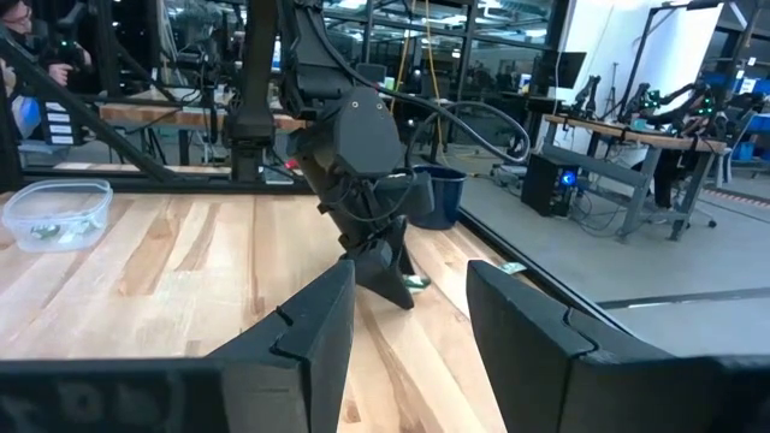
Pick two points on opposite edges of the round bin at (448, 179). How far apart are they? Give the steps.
Actual size: about 11.0 cm
Edge pixels: (434, 228), (440, 167)
Size in the image = sqrt((440 - 434)^2 + (228 - 167)^2) = 61 px
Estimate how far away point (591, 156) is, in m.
3.484
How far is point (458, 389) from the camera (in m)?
0.328
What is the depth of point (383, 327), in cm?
39.6
